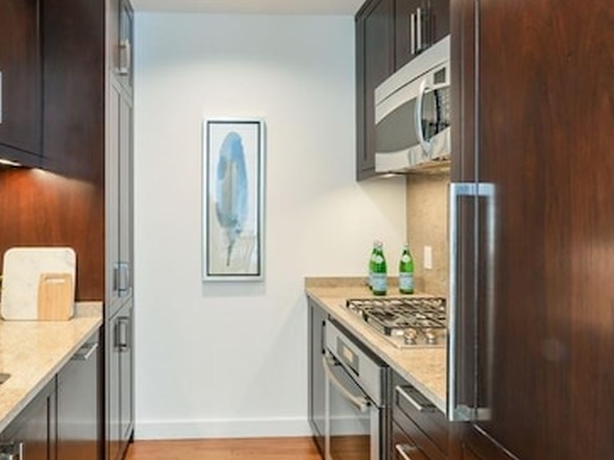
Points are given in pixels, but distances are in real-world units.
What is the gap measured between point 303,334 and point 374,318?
115 centimetres

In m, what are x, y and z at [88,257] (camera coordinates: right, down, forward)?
(-0.95, 0.12, 2.24)

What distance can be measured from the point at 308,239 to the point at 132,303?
1.11m

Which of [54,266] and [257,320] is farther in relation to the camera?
[257,320]

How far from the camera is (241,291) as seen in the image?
3266 mm

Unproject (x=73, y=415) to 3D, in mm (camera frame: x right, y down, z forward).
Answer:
(-834, 663, 1859)

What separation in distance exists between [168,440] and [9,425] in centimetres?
209

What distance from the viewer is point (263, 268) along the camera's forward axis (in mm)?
3278

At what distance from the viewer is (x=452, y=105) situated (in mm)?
1199

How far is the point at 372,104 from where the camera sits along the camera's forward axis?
303 cm

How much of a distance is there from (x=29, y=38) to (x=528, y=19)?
1883 millimetres

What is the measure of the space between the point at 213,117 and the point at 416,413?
2132mm

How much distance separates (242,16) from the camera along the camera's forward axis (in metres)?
3.22

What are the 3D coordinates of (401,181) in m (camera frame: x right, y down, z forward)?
(0.56, -0.30, 3.43)

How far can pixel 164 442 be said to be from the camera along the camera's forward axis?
10.3 ft

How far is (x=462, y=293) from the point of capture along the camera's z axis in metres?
1.12

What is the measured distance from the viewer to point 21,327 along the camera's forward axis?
200cm

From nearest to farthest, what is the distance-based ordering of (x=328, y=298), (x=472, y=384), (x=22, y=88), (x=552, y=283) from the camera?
(x=552, y=283) → (x=472, y=384) → (x=22, y=88) → (x=328, y=298)

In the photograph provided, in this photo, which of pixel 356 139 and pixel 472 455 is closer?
pixel 472 455

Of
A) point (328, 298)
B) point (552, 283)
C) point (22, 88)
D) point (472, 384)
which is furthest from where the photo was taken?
point (328, 298)

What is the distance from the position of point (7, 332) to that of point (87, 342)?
0.30 metres

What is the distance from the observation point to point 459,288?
112 centimetres

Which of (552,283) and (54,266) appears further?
(54,266)
